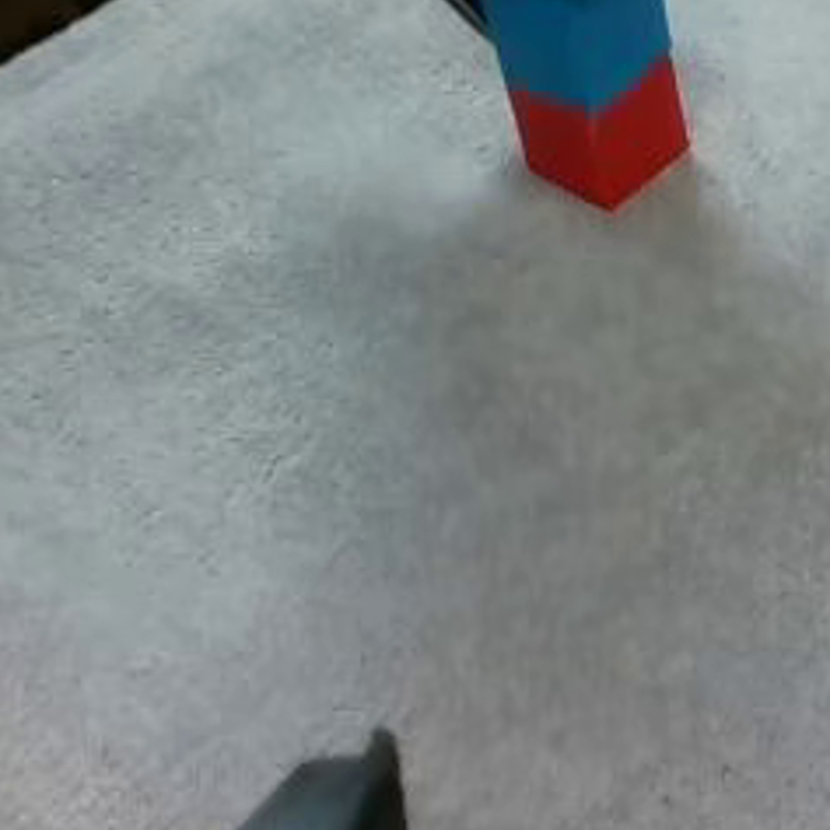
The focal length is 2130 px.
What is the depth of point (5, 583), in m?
0.591
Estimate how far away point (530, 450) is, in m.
0.599
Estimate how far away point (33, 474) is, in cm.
62.3
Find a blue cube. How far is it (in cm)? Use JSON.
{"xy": [579, 26], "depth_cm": 62.9}
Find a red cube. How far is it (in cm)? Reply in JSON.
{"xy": [600, 131], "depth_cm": 65.7}
